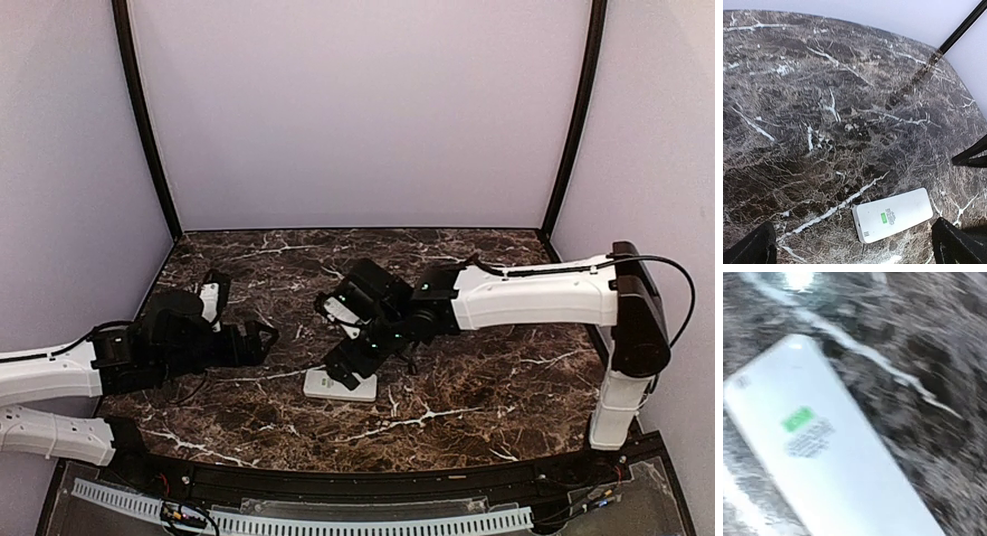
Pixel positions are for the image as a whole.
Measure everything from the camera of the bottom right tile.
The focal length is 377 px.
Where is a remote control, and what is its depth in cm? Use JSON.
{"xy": [836, 463], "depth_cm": 17.8}
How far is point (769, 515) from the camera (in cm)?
19.3
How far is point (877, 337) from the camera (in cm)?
20.2
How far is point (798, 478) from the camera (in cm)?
17.7
